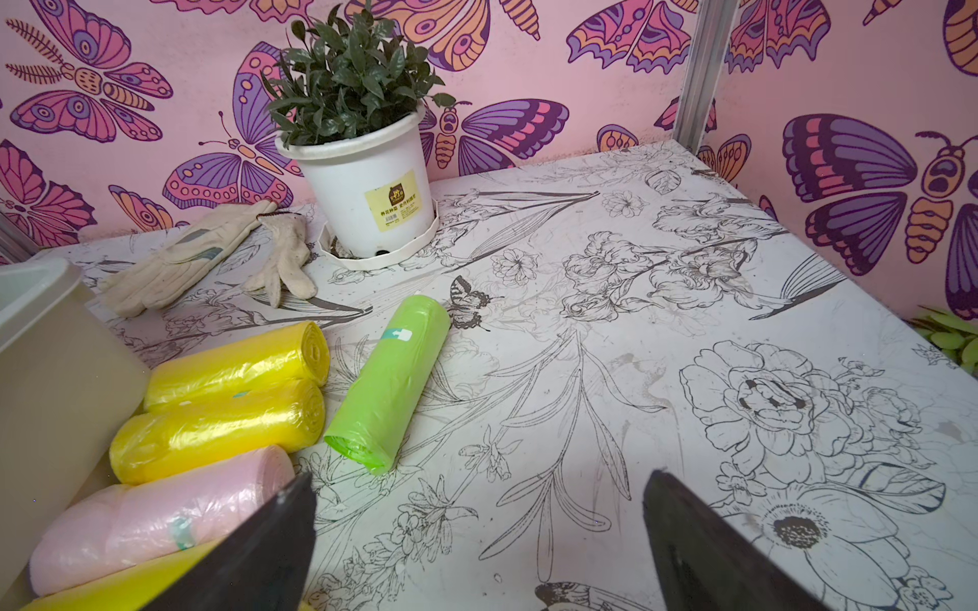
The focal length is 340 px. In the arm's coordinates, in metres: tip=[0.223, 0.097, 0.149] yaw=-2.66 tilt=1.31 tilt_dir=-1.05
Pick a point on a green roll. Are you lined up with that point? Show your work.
Green roll: pixel (364, 434)
Where the gripper would land, going straight down: (522, 604)
Gap right in the image ≈ -0.093 m
Gap up in the image ≈ 0.075 m
Image right, in the arm's axes = (cos(yaw), sin(yaw)) = (cos(-2.66), sin(-2.66)) = (-0.886, -0.463)
Image up, in the arm's axes = (-sin(yaw), cos(yaw)) = (0.463, -0.886)
Move = gap right · image right + gap up · image up = -0.093 · (-0.886, -0.463) + 0.075 · (0.463, -0.886) = (0.117, -0.023) m
Target = tip + move = (0.223, 0.097) + (0.117, -0.023) = (0.340, 0.074) m
Distance to move = √(0.117² + (-0.023)²) = 0.119 m
Lined up (within 0.02 m)? 0.119 ≥ 0.02, so no
